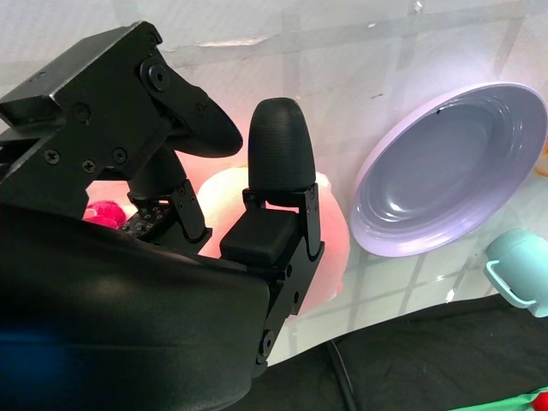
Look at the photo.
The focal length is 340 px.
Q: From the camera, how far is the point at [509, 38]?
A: roughly 26.5cm
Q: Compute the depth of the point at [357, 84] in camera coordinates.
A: roughly 25.0cm
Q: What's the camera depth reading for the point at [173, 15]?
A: roughly 18.5cm
